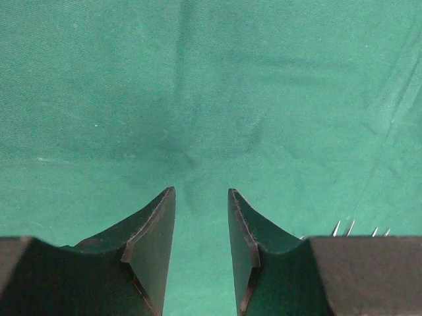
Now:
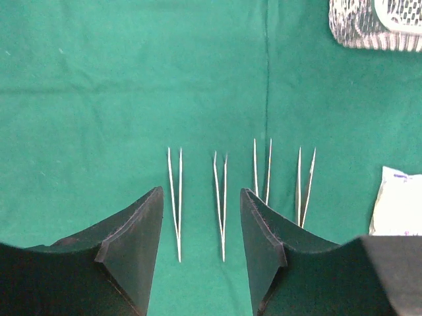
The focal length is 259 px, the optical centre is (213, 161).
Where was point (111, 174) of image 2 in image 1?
[191, 248]
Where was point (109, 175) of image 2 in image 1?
[189, 248]
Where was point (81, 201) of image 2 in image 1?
hidden
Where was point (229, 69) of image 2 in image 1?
[341, 154]
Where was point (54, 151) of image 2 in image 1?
hidden
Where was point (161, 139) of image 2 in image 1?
hidden
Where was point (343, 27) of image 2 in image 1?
out of view
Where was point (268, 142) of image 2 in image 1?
[350, 222]
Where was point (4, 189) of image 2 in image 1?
hidden
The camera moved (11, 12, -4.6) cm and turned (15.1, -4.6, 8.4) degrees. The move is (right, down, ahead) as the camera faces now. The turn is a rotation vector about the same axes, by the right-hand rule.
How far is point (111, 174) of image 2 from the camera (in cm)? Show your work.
Match in image 1: (191, 248)
Lens distortion: small
Without the rotation = (191, 248) rotated by (-15.1, 4.6, -8.4) degrees = (230, 334)
Shift in y = 334 − 174 = 160 px
Pixels from centre = 334 − 161 = 173 px
Depth = (focal length × move down − pixels from centre × move ahead) ÷ shift = (259 × 12 − 173 × (-4.6)) ÷ 160 = (3108 − (-795.8)) ÷ 160 = 3903.8 ÷ 160 = 24.4 cm
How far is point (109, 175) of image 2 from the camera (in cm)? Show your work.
Match in image 1: (189, 248)
Lens distortion: small
Without the rotation = (189, 248) rotated by (-15.1, 4.6, -8.4) degrees = (228, 334)
Shift in y = 334 − 175 = 159 px
Pixels from centre = 334 − 161 = 173 px
Depth = (focal length × move down − pixels from centre × move ahead) ÷ shift = (259 × 12 − 173 × (-4.6)) ÷ 159 = (3108 − (-795.8)) ÷ 159 = 3903.8 ÷ 159 = 24.6 cm
